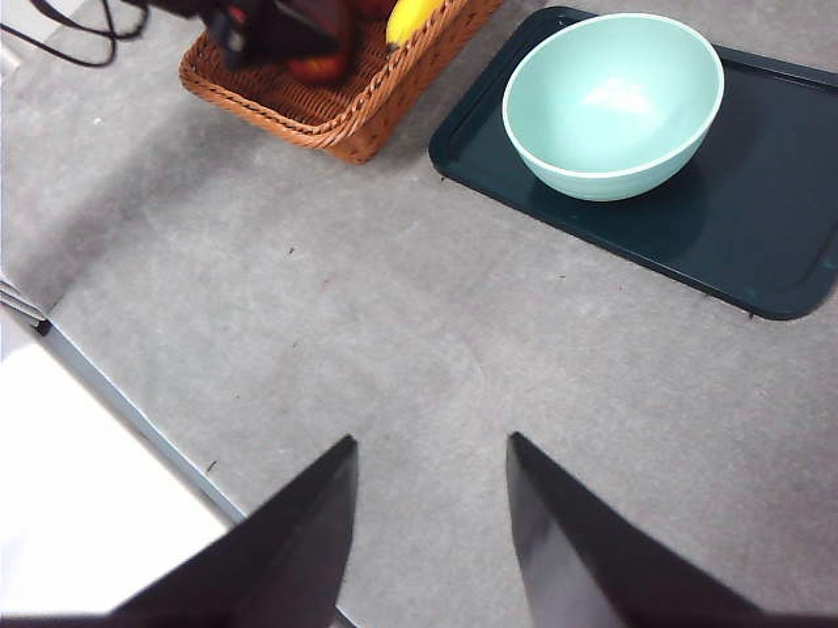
| depth at the teal bowl @ (612, 104) | 0.390 m |
| the teal bowl @ (612, 104) measured width | 0.118 m |
